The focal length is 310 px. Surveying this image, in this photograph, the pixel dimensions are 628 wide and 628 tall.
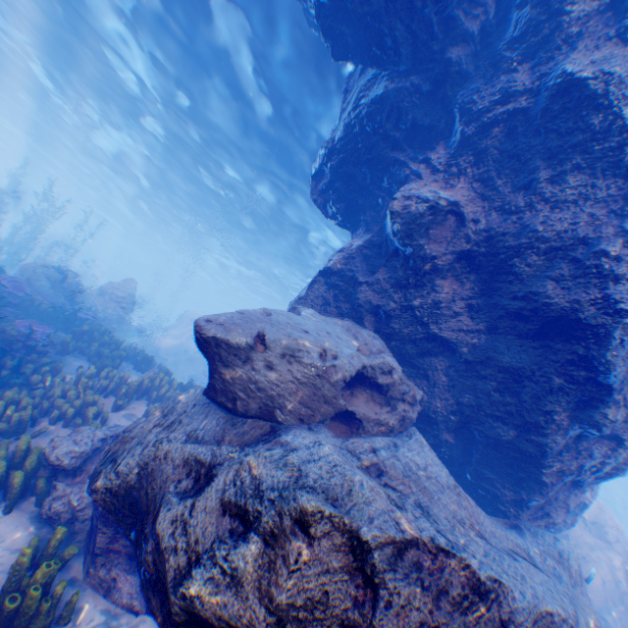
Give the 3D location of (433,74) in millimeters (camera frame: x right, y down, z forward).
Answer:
(2168, -4364, 5711)

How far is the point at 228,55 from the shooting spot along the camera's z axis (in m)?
11.2

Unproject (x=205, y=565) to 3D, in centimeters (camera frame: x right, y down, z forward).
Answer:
(-84, 195, 243)

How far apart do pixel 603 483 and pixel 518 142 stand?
42380 mm

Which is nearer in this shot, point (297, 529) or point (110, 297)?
point (297, 529)

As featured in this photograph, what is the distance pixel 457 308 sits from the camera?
19.2ft

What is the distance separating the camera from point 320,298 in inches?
294

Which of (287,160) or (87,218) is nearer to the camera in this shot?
(287,160)

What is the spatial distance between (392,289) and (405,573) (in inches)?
181

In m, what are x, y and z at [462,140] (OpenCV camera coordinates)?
(2.75, -3.21, 5.81)

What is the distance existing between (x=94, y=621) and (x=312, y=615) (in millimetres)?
3483

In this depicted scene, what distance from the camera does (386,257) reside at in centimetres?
651

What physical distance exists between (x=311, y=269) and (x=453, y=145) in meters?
20.2

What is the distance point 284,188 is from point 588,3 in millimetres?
13893

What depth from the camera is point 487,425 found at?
5.83 meters

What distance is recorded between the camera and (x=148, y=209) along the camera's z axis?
113ft

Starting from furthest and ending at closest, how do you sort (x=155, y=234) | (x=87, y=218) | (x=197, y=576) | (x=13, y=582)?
(x=155, y=234) → (x=87, y=218) → (x=13, y=582) → (x=197, y=576)

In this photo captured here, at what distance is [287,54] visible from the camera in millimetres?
9992

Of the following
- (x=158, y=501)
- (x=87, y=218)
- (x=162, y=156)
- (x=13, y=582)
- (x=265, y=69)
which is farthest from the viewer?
(x=87, y=218)

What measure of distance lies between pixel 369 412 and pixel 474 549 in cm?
228

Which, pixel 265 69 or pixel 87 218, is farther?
pixel 87 218

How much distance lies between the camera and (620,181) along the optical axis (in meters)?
4.72

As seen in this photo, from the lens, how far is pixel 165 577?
2.64 meters
